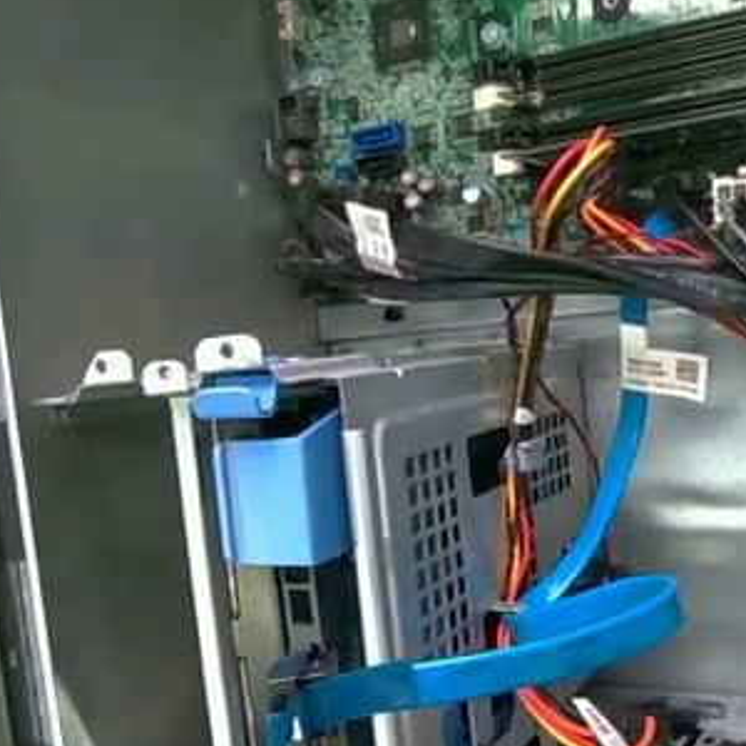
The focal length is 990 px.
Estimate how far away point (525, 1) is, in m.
0.307
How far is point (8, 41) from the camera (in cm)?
22.8
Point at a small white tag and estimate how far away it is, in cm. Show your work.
Location: (374, 237)
Opposite edges: (364, 207), (384, 274)
Size in the image = sqrt((384 - 364)**2 + (274 - 207)**2) = 70 px
True size ~ 1.9 cm
Depth = focal length * true size / size in the image = 990 * 1.9 / 70 = 26.9 cm
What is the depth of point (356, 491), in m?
0.203
